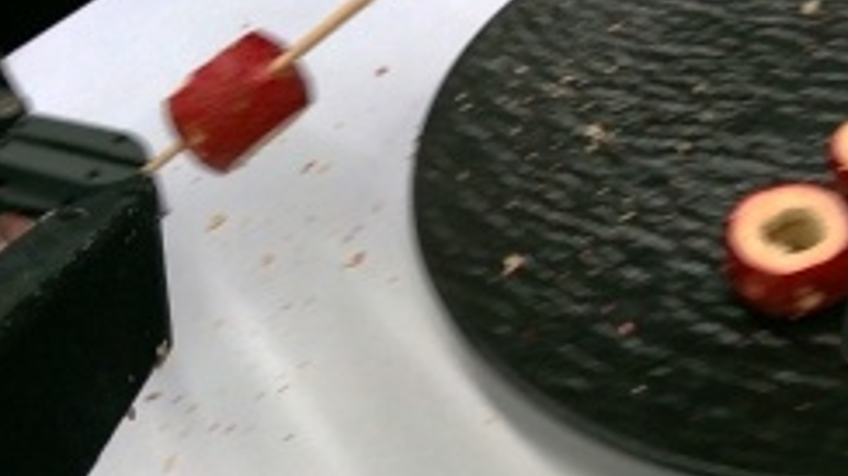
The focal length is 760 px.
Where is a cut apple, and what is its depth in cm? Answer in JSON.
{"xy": [790, 224], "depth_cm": 17.6}
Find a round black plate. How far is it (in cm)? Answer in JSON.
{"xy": [658, 81], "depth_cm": 24.3}
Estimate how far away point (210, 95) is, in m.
0.160
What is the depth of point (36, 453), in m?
0.066
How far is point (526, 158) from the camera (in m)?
0.238
